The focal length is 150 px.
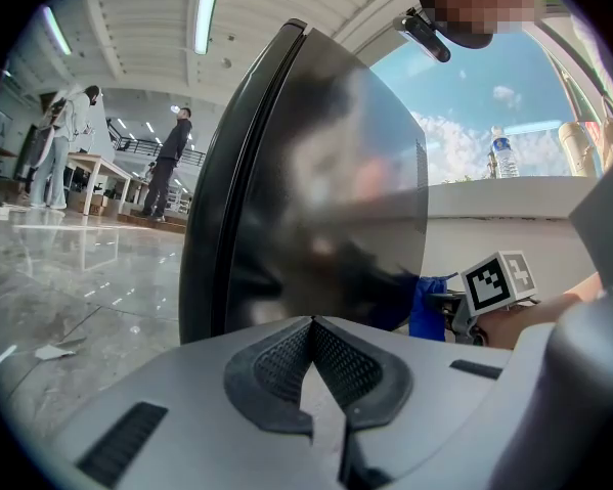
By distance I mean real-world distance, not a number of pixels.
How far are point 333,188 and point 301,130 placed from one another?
6.9 centimetres

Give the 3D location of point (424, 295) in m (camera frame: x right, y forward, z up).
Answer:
(0.243, 0.265, -0.106)

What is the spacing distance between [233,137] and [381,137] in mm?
208

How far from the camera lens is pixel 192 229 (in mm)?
103

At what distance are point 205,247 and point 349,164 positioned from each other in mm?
173

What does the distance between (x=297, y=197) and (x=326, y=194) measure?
0.04 m

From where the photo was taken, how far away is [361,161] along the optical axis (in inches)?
6.95

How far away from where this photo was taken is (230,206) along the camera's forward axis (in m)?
0.11

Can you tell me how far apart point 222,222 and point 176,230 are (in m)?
2.46

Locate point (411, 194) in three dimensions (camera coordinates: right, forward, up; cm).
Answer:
(19.5, 24.4, 9.3)

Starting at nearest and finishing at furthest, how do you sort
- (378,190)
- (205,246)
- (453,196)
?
(205,246), (378,190), (453,196)

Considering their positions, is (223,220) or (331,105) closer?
(223,220)

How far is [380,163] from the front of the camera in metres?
0.19

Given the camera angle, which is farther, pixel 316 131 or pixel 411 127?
pixel 411 127

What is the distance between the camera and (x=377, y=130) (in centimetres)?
18.7

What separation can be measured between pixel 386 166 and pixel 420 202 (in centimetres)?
13.1

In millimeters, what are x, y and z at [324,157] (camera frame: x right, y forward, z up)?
(19, 151, 94)

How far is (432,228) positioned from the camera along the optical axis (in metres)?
0.39

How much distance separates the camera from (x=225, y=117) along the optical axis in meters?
0.10

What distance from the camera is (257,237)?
0.13 m

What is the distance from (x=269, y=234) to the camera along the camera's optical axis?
13.3 cm

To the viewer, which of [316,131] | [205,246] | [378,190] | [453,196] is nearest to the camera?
[205,246]

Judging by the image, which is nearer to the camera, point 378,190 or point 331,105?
point 331,105
